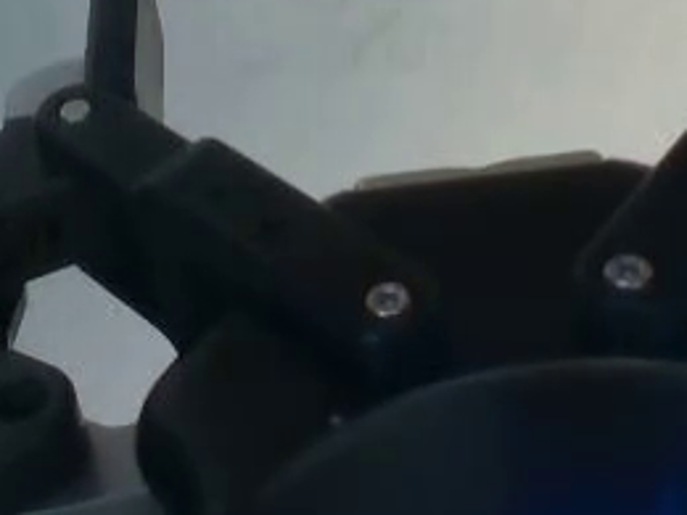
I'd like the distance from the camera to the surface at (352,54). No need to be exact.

38 cm

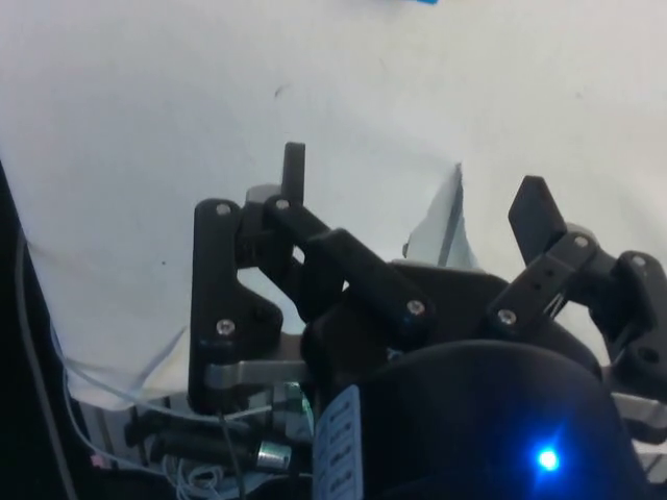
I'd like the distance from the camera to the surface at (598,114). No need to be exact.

50 cm

